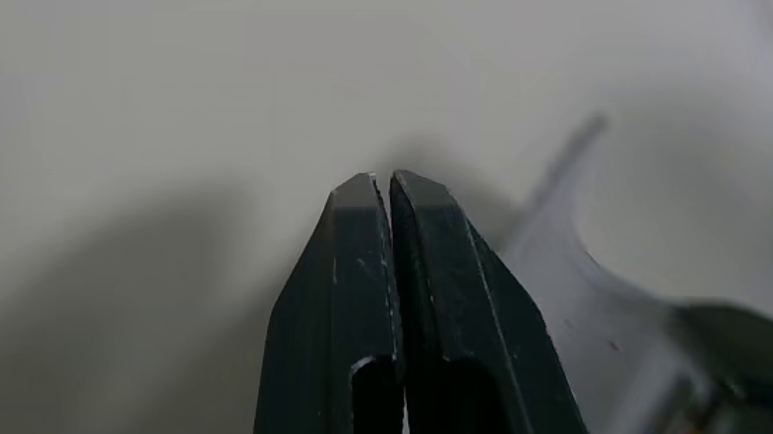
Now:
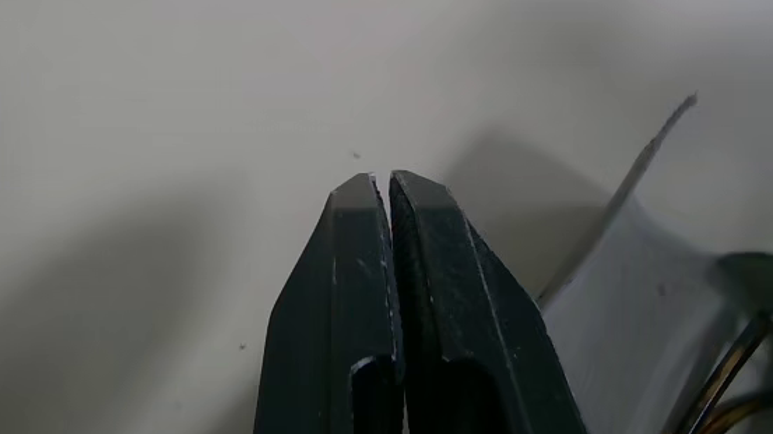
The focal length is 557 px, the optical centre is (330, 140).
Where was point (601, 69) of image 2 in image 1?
[703, 191]
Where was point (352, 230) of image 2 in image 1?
on the gripper
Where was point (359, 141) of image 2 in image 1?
hidden
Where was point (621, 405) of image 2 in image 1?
out of view
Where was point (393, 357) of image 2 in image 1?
on the gripper
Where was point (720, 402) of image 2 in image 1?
out of view
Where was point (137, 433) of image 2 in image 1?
out of view
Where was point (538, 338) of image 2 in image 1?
on the gripper
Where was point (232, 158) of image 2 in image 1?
hidden
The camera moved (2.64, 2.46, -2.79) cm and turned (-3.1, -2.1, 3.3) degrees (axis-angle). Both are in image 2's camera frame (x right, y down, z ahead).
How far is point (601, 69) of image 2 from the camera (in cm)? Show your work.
In image 1: (703, 191)
Lens distortion: small
Corrected for the turn = (703, 191) rotated by (3.1, 2.1, -3.3) degrees = (734, 139)
Shift in x = 734 - 601 = 133 px
Pixels from centre = 734 - 330 = 404 px
Depth = (focal length * move right - pixels from centre * move ahead) / shift = (557 * 2.64 - 404 * (-2.79)) / 133 = (1470.48 - (-1127.16)) / 133 = 2597.64 / 133 = 19.5 cm
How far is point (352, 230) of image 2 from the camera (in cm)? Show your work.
In image 1: it moves with the camera, so can't triangulate
Estimated depth ≈ 7.6 cm
